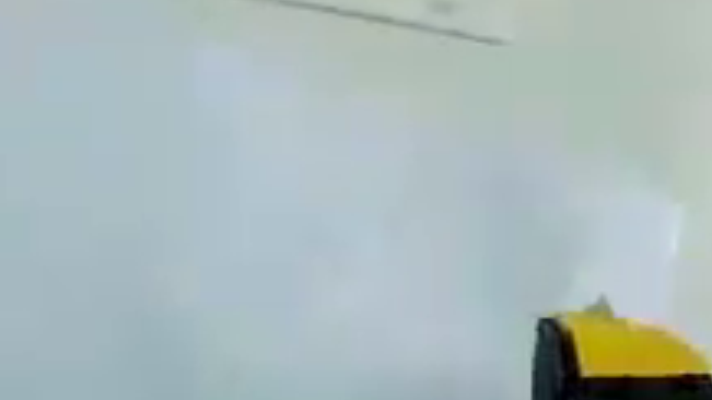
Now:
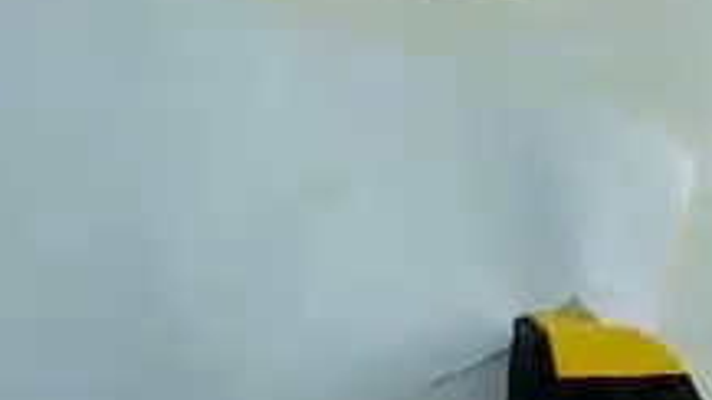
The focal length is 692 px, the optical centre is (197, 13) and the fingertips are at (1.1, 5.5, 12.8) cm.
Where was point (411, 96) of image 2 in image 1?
[389, 144]
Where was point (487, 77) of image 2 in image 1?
[465, 127]
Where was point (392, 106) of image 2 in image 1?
[369, 153]
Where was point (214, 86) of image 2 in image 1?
[196, 126]
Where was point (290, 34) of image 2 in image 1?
[273, 78]
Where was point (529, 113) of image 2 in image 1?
[506, 164]
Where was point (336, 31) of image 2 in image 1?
[318, 76]
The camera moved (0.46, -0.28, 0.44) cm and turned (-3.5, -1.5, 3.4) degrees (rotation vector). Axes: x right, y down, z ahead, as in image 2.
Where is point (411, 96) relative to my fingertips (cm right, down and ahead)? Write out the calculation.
Match in image 1: (389, 144)
Lens distortion: too large to triangulate
Depth by eye ≈ 21.5 cm
Right of the camera ≈ 6.9 cm
Down from the camera ≈ 2.7 cm
Offset = (right, down, depth) - fingertips = (6.9, 2.7, 21.5) - (1.1, 5.5, 12.8) = (5.8, -2.8, 8.7) cm
Is that point where the fingertips would close? no
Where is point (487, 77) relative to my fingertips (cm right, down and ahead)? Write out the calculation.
Match in image 1: (465, 127)
Lens distortion: too large to triangulate
Depth by eye ≈ 22.6 cm
Right of the camera ≈ 10.1 cm
Down from the camera ≈ 2.2 cm
Offset = (right, down, depth) - fingertips = (10.1, 2.2, 22.6) - (1.1, 5.5, 12.8) = (9.0, -3.3, 9.8) cm
Is that point where the fingertips would close? no
